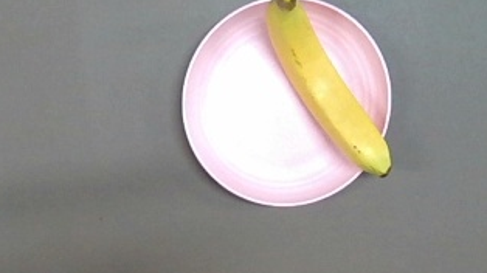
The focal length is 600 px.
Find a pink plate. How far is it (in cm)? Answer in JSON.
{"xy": [253, 135], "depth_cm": 59.2}
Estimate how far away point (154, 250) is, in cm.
62.4
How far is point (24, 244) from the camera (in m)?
0.626
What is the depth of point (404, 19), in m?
0.573
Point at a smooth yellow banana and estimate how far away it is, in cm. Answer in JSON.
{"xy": [304, 61], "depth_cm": 53.7}
